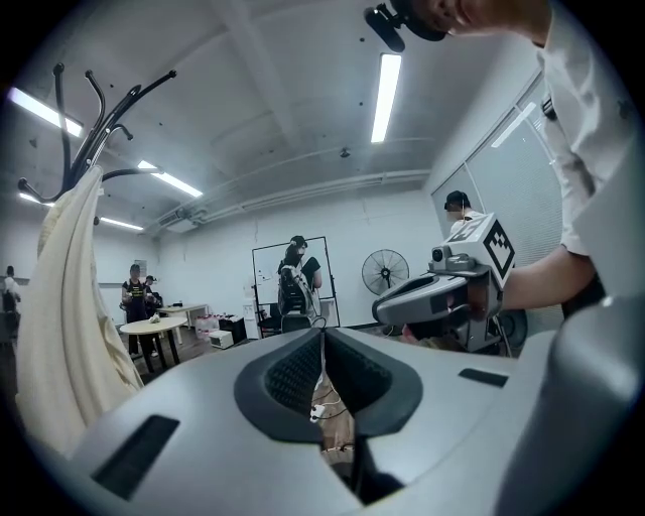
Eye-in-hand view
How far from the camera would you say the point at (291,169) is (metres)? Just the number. 2.96
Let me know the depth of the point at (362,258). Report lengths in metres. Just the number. 2.91
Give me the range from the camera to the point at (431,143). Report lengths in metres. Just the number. 2.10
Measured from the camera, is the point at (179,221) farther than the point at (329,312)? Yes
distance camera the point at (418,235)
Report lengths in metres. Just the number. 2.79
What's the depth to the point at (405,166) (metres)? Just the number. 2.80
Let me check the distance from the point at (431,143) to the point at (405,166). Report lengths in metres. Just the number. 0.76
